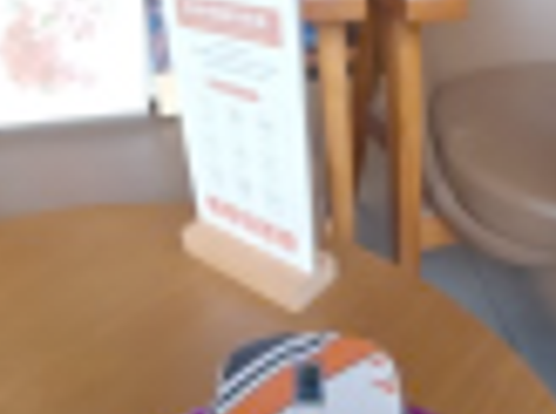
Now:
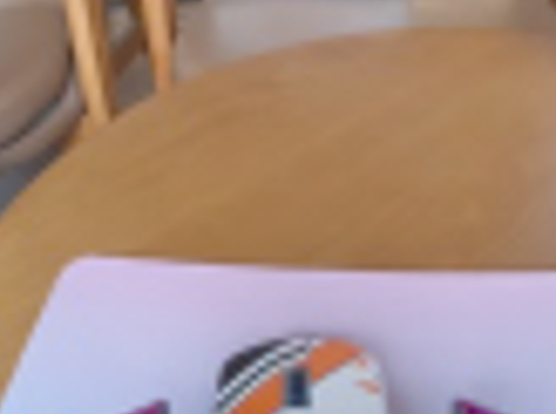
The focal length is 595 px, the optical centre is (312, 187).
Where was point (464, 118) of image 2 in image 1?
[30, 327]
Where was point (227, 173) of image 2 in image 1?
out of view
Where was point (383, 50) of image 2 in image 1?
[7, 241]
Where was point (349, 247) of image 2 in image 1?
out of view
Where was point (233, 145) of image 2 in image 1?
out of view
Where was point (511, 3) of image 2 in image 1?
hidden
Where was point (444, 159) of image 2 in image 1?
out of view
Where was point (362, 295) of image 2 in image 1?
out of view
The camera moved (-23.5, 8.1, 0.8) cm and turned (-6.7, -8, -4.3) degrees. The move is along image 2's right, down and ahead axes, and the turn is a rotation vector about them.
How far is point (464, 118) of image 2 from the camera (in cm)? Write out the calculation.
Same point in image 1: (30, 327)
Lens distortion: too large to triangulate
Depth ≈ 37.1 cm
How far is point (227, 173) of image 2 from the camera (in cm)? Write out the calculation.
Same point in image 1: out of view, so can't triangulate
Depth ≈ 34.1 cm
